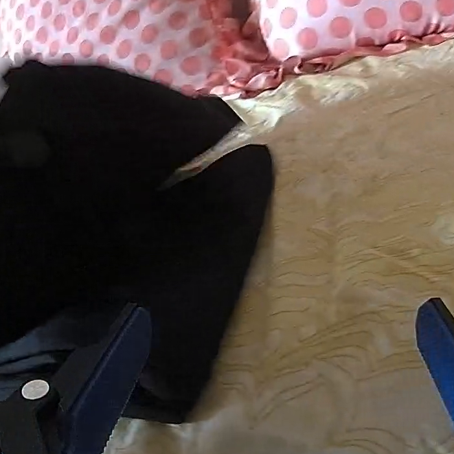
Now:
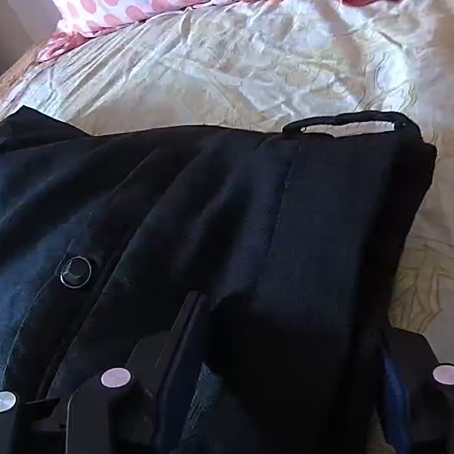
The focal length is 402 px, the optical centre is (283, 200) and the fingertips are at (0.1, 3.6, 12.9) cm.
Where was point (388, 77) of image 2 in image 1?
[269, 122]
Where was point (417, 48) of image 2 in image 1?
[285, 104]
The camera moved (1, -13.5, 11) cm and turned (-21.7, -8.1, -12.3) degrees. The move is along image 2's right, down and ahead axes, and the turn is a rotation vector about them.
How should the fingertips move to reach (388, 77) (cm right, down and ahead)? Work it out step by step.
Match in image 1: (269, 122)
Lens distortion: significant, but it mostly cancels in the depth
With the camera's turn undone = (269, 122) rotated by (21.7, 8.1, 12.3) degrees = (367, -53)
Shift in y = -53 - 77 = -130 px
Pixels from centre = -53 - 200 = -253 px
Depth = (focal length * move down - pixels from centre * move ahead) / shift = (402 * (-13.5) - (-253) * 11) / (-130) = (-5427 - (-2783)) / (-130) = -2644 / (-130) = 20.3 cm
Right of the camera ≈ 5.6 cm
Down from the camera ≈ -6.7 cm
From the fingertips = (right, down, depth) - fingertips = (5.6, -6.7, 20.3) - (0.1, 3.6, 12.9) = (5.5, -10.3, 7.4) cm
Between the fingers? no
